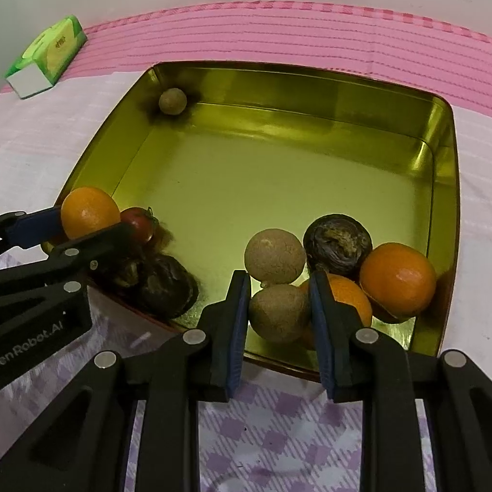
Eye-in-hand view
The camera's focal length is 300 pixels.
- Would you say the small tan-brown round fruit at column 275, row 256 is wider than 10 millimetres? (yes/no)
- Yes.
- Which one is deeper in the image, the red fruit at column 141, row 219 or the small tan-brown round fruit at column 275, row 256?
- The red fruit lies farther out.
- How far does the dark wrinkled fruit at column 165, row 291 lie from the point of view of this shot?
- 15 centimetres or so.
